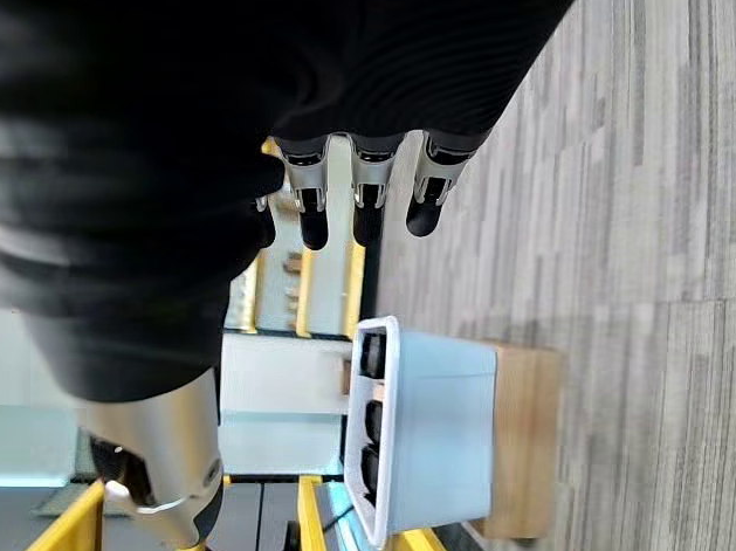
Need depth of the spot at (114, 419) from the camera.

72mm

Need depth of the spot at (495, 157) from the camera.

1141mm

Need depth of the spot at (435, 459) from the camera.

716mm

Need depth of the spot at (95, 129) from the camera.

47mm

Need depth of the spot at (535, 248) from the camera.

939mm

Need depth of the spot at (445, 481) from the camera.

719mm

